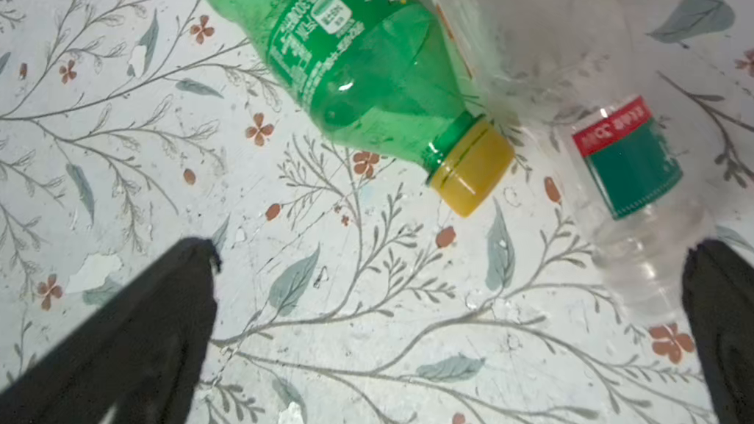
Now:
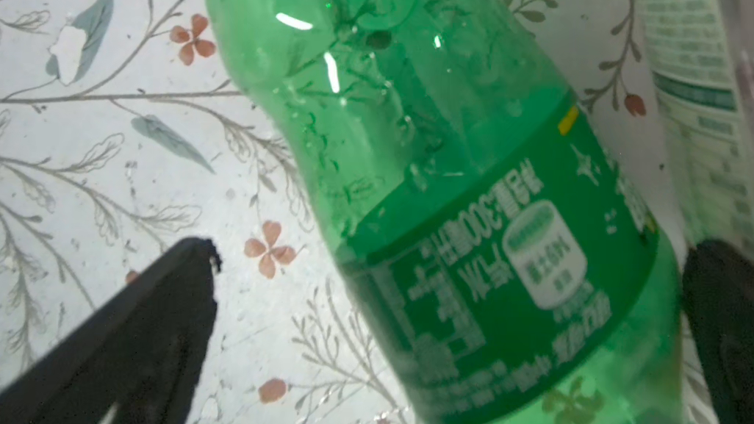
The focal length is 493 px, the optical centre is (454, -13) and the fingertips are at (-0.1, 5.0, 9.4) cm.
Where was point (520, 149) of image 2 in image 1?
out of view
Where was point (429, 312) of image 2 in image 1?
[290, 56]
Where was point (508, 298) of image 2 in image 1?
[316, 34]
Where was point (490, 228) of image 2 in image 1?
[305, 9]
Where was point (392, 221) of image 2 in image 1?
[272, 25]
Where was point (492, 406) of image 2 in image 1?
[321, 83]
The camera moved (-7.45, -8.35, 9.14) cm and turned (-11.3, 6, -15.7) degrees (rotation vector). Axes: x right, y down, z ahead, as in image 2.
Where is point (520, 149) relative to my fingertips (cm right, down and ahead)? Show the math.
Same point in image 1: out of view, so can't triangulate
Estimated depth ~ 8.4 cm
Right of the camera ~ 1.1 cm
Down from the camera ~ 2.6 cm
Offset = (right, down, depth) - fingertips = (1.1, 2.6, 8.4) - (-0.1, 5.0, 9.4) = (1.2, -2.4, -1.0) cm
Is that point where the fingertips would close? no
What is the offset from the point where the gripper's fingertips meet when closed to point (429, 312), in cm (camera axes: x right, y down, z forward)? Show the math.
Same point in image 1: (290, 56)
Lens distortion: small
Without the rotation = (290, 56) rotated by (11.3, -6, 15.7) degrees = (231, -96)
Parallax in y = -96 - 312 = -408 px
Pixels from centre = -96 - (-13) = -83 px
Depth = (focal length * move down - pixels from centre * move ahead) / parallax = (493 * (-8.35) - (-83) * 9.14) / (-408) = (-4116.55 - (-758.62)) / (-408) = -3357.93 / (-408) = 8.2 cm
Right of the camera ~ -0.4 cm
Down from the camera ~ 5.1 cm
Offset = (right, down, depth) - fingertips = (-0.4, 5.1, 8.2) - (-0.1, 5.0, 9.4) = (-0.3, 0.1, -1.2) cm
Is that point where the fingertips would close? yes
